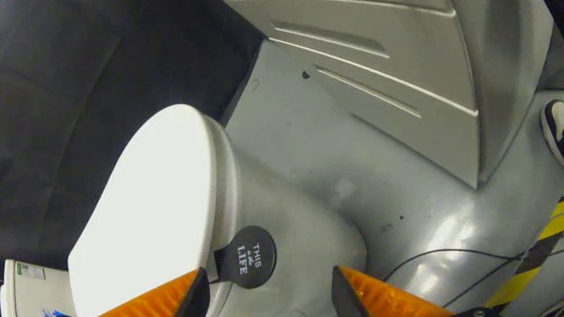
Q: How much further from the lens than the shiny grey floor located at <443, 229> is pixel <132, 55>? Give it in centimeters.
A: 37.0
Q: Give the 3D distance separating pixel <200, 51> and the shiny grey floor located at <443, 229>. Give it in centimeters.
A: 108.6
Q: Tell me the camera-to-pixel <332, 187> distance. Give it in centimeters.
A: 67.9
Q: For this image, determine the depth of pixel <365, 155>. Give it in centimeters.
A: 65.5
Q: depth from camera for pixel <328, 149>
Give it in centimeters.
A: 73.1
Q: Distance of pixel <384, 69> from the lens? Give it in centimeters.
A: 28.0
